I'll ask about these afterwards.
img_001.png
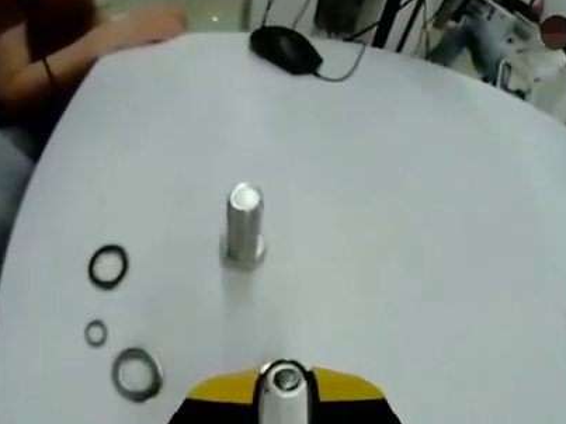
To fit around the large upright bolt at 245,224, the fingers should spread 2.0 centimetres.
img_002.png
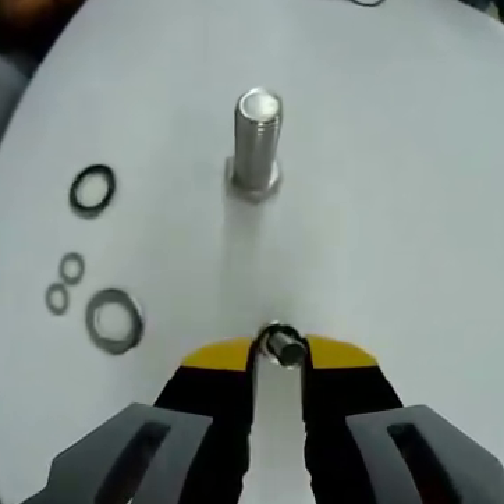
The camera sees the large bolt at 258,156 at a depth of 13.1 centimetres.
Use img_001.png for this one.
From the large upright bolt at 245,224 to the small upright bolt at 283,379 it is 8.3 centimetres.
